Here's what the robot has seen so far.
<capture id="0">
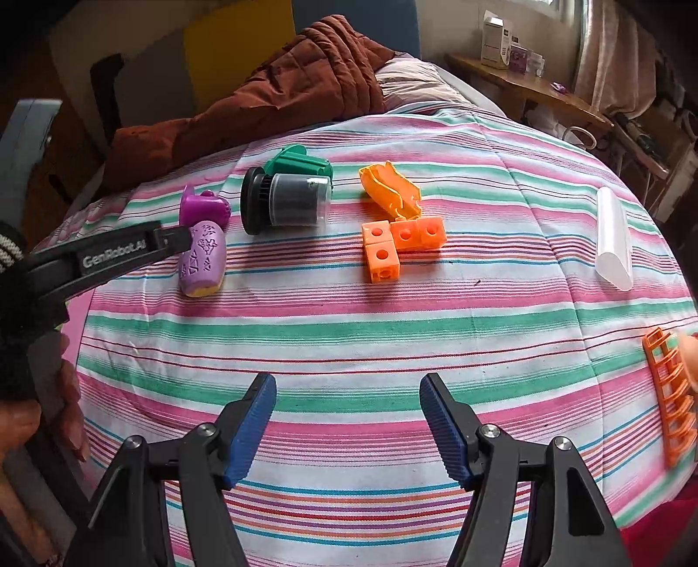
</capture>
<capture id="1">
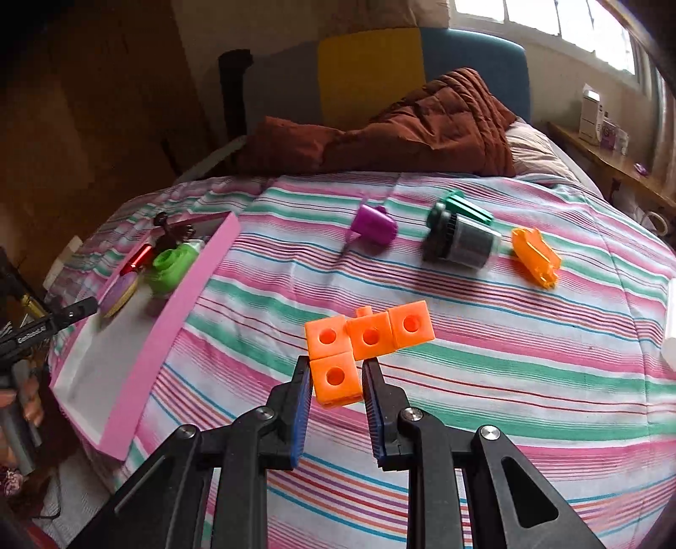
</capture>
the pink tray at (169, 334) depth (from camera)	19.7 cm
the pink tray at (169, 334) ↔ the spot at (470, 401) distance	24.5 cm
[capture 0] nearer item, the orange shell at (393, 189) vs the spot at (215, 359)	the spot at (215, 359)
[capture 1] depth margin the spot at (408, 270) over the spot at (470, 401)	8.6 cm
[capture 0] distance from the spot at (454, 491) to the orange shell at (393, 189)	21.3 cm
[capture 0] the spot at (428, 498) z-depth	10.9 cm
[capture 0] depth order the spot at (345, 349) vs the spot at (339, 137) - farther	the spot at (339, 137)
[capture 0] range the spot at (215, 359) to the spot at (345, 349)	8.8 cm
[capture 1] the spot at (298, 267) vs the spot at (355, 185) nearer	the spot at (298, 267)
